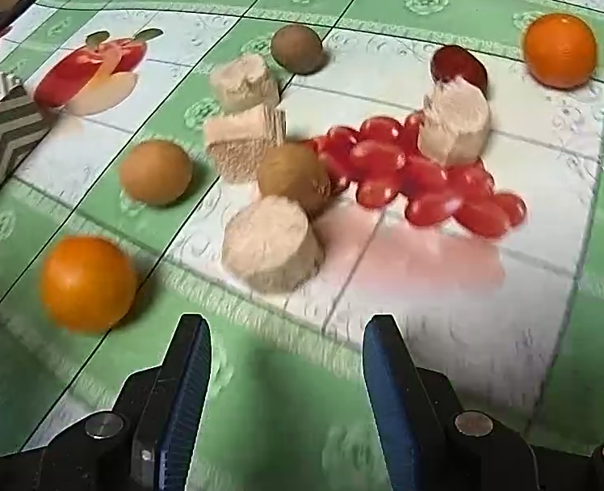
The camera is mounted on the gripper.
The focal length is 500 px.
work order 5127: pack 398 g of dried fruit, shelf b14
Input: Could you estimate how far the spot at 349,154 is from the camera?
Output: 187 millimetres
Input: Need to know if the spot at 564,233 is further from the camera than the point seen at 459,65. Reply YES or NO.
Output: NO
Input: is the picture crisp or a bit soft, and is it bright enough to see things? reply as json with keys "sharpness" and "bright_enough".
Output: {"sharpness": "a bit soft", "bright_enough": true}
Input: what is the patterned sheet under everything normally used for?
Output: it's normally used to cover and protect a table.
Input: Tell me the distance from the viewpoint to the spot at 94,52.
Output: 282 millimetres
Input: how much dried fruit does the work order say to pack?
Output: 398 g
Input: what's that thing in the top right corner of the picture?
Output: it's a round orange fruit that looks like an orange.
